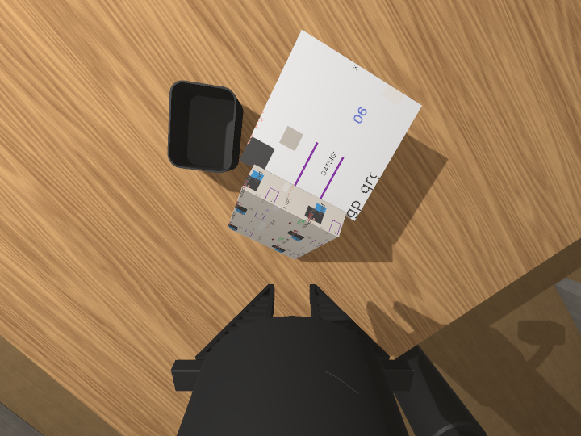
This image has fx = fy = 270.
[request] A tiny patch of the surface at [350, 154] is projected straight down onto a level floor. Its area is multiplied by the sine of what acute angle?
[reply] 90 degrees.
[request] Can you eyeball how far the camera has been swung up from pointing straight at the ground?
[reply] 13 degrees.
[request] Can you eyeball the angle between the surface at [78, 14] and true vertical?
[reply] 90 degrees.
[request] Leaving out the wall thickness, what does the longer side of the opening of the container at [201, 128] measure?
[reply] 6.9 cm.
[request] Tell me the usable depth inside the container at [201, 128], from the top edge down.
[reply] 4.9 cm.
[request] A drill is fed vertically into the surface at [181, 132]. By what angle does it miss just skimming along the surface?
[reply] 0 degrees.
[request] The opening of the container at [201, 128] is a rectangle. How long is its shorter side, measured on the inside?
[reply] 5.2 cm.
